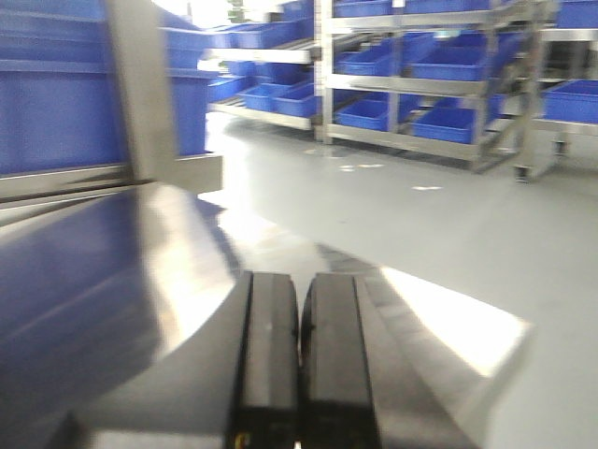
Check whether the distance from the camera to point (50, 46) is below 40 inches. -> Yep.
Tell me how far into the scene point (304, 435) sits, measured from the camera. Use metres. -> 0.076 metres.
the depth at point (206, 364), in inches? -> 3.1 inches.
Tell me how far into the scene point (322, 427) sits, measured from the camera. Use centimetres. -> 7.2 centimetres.
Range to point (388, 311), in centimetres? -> 38.4 centimetres.
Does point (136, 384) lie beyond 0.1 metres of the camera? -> Nope.
